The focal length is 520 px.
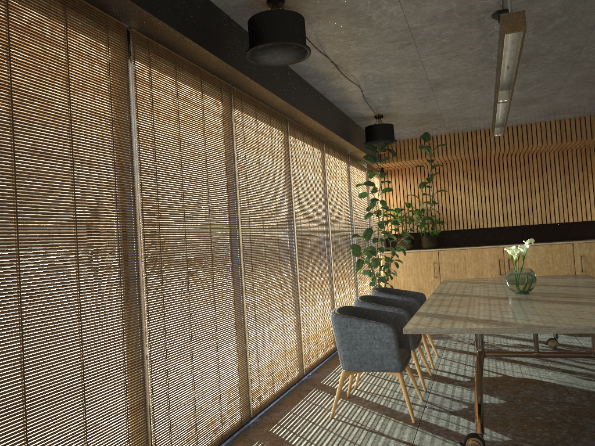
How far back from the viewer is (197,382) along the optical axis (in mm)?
3838

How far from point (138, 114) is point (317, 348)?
4.09 meters

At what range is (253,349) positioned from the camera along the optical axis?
4790 millimetres

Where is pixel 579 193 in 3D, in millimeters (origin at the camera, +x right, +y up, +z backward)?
(5567, 580, -10189)

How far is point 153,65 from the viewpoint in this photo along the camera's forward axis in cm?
363

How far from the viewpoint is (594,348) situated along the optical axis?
153 inches

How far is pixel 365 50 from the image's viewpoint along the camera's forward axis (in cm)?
524

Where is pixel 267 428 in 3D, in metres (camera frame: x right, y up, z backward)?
(-0.26, -1.78, -4.45)

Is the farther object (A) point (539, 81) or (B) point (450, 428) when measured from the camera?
(A) point (539, 81)

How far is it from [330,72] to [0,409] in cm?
471

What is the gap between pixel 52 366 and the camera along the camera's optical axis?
8.51ft

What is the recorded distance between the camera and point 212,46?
395 cm

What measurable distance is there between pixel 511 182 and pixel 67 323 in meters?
9.79

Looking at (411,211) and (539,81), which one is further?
(411,211)

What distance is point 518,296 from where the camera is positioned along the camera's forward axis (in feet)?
16.3

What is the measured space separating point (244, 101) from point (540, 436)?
383 centimetres

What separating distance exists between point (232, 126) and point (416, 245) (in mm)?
7595

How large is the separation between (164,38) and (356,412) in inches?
139

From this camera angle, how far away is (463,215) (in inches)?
430

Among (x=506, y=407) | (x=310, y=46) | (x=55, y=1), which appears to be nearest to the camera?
(x=55, y=1)

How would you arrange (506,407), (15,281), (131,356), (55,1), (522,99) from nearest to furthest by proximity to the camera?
1. (15,281)
2. (55,1)
3. (131,356)
4. (506,407)
5. (522,99)

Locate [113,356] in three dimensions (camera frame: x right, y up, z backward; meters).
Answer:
(-1.08, -0.78, -3.01)

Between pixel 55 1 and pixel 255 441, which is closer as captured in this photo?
pixel 55 1
